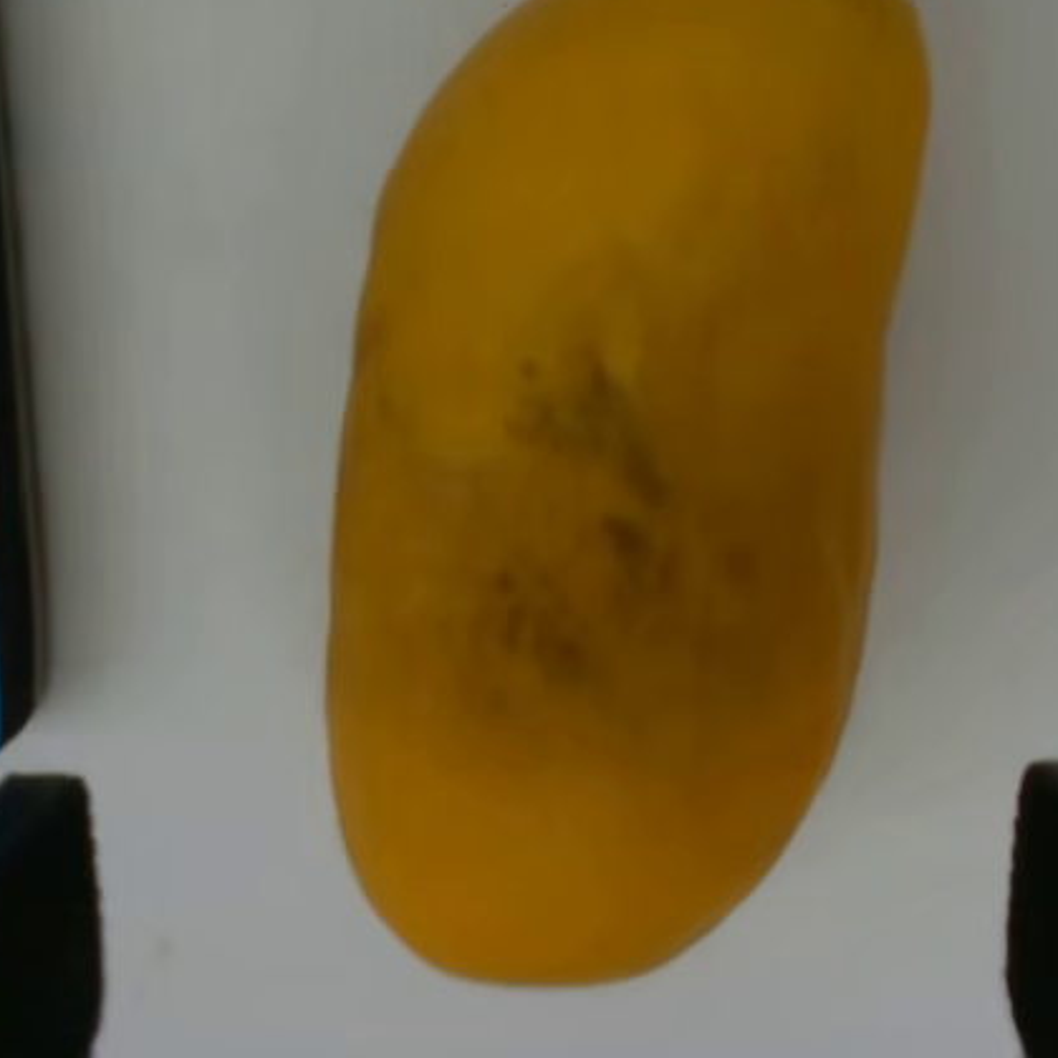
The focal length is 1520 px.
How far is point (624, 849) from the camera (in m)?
0.157
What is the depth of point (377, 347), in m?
0.161
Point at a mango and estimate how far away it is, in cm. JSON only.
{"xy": [604, 526], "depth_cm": 14.9}
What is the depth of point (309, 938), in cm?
21.9
